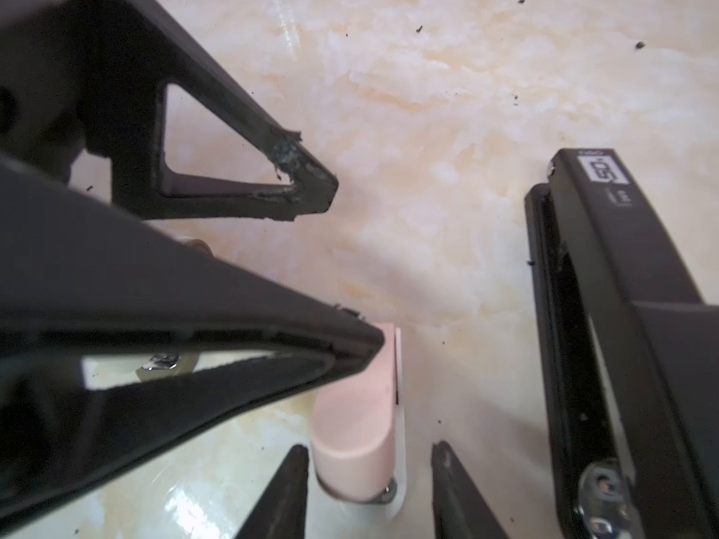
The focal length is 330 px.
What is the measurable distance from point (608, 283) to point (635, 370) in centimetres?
2.7

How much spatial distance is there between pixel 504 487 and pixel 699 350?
7.6cm

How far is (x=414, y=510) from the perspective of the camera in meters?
0.120

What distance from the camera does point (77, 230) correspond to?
0.039 meters

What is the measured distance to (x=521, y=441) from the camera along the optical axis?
12.5cm

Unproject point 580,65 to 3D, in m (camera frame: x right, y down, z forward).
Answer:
(0.145, -0.125, 0.212)

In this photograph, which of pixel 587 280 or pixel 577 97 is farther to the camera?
pixel 577 97

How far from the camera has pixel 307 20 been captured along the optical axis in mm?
280

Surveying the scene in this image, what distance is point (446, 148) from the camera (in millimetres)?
197

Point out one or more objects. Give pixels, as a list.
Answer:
- pink stapler (358, 421)

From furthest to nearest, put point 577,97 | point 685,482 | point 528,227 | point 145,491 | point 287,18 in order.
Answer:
1. point 287,18
2. point 577,97
3. point 528,227
4. point 145,491
5. point 685,482

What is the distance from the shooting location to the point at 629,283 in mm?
97

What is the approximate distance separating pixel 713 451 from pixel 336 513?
11.4 centimetres

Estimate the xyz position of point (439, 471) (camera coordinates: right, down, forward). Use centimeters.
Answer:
(2.0, 4.7, 8.0)

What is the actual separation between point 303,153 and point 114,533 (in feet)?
0.520

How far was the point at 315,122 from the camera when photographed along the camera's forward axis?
0.730ft

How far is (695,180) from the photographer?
0.164 m

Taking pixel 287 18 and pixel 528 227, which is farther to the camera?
pixel 287 18
